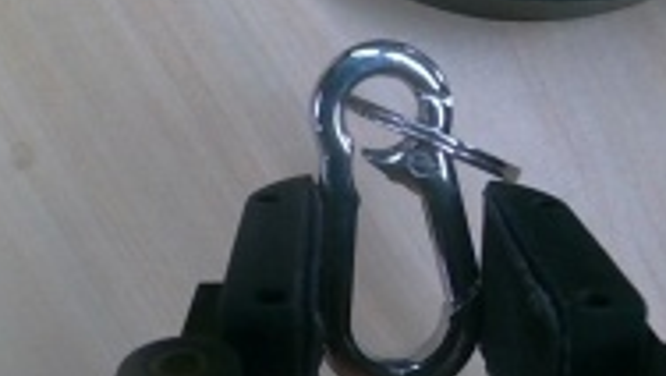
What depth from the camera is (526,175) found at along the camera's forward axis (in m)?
0.180

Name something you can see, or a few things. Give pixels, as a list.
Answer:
- silver carabiner clip [384, 65]

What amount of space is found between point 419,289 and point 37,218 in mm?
91

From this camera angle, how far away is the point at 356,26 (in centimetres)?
17.8

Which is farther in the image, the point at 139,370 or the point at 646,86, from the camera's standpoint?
the point at 646,86

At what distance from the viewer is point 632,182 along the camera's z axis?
0.588 ft

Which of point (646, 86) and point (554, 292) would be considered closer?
point (554, 292)

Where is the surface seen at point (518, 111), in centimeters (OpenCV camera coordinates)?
(4.3, -1.8, 17.9)

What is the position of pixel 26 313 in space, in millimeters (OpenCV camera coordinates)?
(-72, 30, 180)

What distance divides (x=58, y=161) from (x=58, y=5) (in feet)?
0.118

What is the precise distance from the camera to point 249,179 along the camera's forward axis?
0.588ft

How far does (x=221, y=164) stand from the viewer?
0.179 metres

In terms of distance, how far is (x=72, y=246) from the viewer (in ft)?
0.590

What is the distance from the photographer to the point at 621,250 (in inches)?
7.09

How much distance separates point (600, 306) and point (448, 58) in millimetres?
114

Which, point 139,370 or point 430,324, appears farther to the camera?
point 430,324

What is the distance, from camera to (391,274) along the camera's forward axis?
0.592ft
